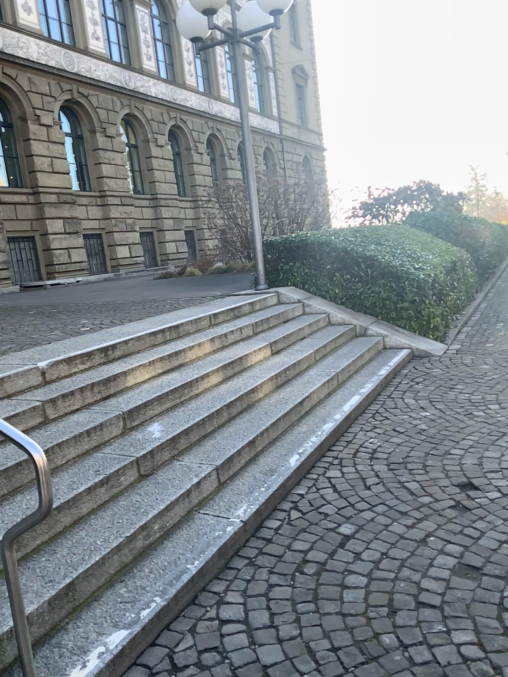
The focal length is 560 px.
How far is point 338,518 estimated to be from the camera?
121 inches

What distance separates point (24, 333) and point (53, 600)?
300 centimetres

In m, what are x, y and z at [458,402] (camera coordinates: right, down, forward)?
(1.74, 0.60, 4.76)

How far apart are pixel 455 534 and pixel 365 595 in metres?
0.69

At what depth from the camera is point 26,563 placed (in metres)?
2.40

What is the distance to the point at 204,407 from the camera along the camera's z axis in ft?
13.4

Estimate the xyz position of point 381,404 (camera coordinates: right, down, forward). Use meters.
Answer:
(1.11, 0.64, 4.85)

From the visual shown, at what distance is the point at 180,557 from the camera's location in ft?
8.67

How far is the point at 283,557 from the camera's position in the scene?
8.95 feet

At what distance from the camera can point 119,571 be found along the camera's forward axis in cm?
254

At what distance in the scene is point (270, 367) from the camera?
15.9 feet

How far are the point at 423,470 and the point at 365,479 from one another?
15.0 inches

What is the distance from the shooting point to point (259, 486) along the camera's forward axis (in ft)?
10.9

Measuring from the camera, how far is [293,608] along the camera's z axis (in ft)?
7.72

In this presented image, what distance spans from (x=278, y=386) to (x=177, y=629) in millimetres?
2735

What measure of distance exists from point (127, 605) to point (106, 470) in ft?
2.93

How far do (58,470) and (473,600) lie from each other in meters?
2.09

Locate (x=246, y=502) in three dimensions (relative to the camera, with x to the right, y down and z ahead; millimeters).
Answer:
(-38, 954, 3117)
